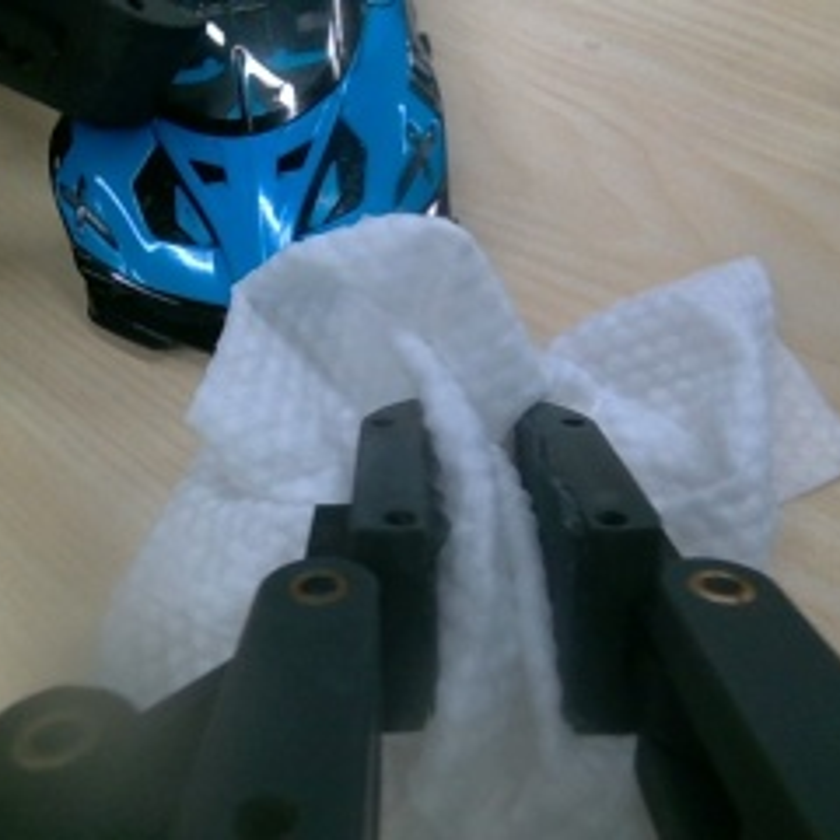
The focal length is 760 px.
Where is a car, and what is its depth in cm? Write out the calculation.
Position in the image: (288, 148)
Edge pixels: (74, 252), (429, 48)
Span in pixels = sqrt((429 - 74)^2 + (252 - 48)^2) = 409 px
Physical span: about 6.9 cm
Depth = focal length * physical span / span in pixels = 760 * 6.9 / 409 = 12.8 cm
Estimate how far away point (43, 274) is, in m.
0.143
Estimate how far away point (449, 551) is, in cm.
8.5
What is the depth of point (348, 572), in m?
0.067
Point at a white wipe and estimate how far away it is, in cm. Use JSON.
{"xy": [372, 323], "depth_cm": 9.3}
